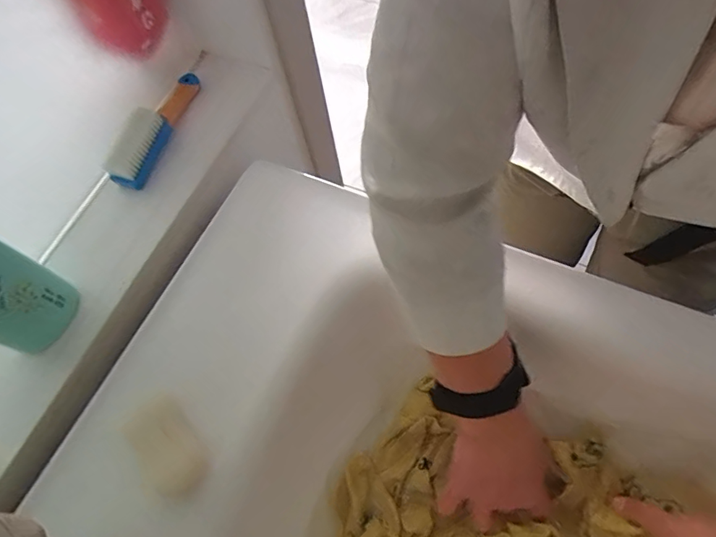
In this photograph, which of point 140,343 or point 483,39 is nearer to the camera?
point 483,39

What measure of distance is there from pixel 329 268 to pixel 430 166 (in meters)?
0.237

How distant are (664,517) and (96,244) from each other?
1.885 ft

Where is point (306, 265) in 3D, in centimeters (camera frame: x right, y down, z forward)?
(-5.1, -0.3, 47.8)

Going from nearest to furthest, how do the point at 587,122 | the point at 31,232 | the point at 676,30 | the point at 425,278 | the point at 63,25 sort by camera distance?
the point at 676,30 → the point at 587,122 → the point at 425,278 → the point at 63,25 → the point at 31,232

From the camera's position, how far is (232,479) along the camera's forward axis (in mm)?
401

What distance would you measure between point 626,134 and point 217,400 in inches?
14.11

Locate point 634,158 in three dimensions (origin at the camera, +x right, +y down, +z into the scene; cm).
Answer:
(15.3, -6.1, 26.3)

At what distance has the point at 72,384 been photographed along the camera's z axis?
42.7cm

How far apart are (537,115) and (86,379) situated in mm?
429

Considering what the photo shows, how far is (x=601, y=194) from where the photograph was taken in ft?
1.030

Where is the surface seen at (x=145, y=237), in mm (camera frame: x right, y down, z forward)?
(-212, -31, 475)

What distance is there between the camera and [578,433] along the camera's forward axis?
1.481ft

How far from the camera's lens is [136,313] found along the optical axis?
18.14 inches

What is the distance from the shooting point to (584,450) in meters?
0.447

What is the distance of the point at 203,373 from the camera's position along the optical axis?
0.417m

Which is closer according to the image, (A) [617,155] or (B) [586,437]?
(A) [617,155]

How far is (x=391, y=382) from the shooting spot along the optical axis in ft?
1.702

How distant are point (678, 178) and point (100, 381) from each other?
476 millimetres

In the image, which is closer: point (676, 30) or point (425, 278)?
point (676, 30)

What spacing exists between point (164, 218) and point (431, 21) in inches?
14.20

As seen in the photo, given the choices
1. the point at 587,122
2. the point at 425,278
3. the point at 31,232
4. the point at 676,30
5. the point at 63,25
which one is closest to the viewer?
the point at 676,30

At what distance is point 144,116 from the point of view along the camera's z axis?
49.9cm
